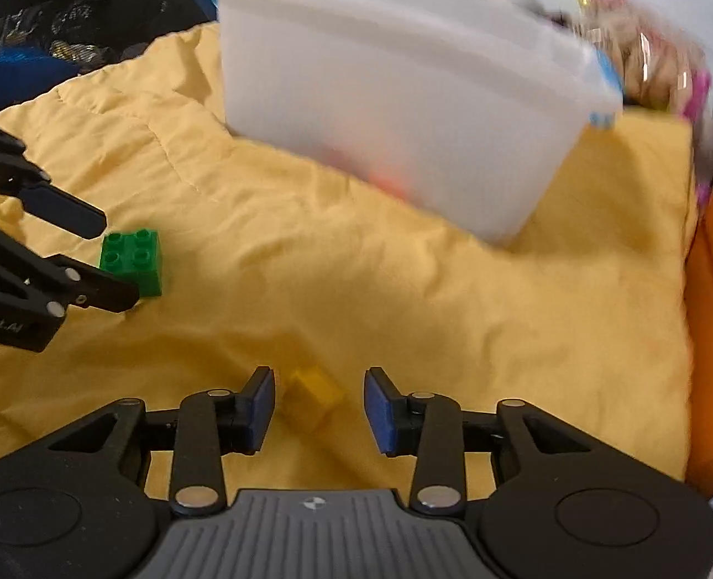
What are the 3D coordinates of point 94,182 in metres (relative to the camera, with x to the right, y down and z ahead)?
(-0.168, -0.070, 0.222)

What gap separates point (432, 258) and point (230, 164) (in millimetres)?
142

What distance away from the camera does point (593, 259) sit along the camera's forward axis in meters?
0.27

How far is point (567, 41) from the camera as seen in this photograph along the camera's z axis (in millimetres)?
248

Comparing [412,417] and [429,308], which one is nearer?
[412,417]

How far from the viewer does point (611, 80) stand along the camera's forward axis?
174mm

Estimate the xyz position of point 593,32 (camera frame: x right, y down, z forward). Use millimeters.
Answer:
(311, -320, 385)

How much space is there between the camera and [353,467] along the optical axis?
14.9 centimetres

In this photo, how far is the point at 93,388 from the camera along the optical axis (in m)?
0.14

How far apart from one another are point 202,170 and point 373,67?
0.418 ft

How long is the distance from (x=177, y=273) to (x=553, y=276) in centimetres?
22.7

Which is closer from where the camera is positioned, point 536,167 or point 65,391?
point 65,391

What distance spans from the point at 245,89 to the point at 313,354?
0.19 meters

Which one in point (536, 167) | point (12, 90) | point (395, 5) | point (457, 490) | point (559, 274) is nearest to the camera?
point (457, 490)

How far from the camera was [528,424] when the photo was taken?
0.08 m

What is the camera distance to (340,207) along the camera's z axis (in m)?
0.25

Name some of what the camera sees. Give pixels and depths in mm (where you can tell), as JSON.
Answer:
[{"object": "dark mesh bag", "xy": [50, 31]}, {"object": "small yellow brick", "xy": [315, 398], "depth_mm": 155}]

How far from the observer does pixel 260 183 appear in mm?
248
